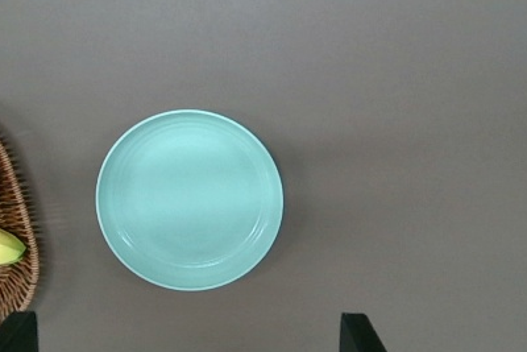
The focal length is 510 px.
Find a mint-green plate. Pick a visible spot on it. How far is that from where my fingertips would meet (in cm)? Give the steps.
Where the fingertips would meet: at (190, 324), depth ≈ 16.4 cm
Mint-green plate: at (187, 190), depth ≈ 55.8 cm
Forward = object depth - fingertip depth = 55.8 - 16.4 = 39.4 cm
Right of the fingertips ≈ -2.8 cm
Down from the fingertips ≈ 0.3 cm
Straight-line distance = sqrt(forward^2 + right^2 + down^2) = sqrt(39.4^2 + (-2.8)^2 + 0.3^2) = 39.5 cm
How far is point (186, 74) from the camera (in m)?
0.543
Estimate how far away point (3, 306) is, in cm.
56.7
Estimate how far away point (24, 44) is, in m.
0.538
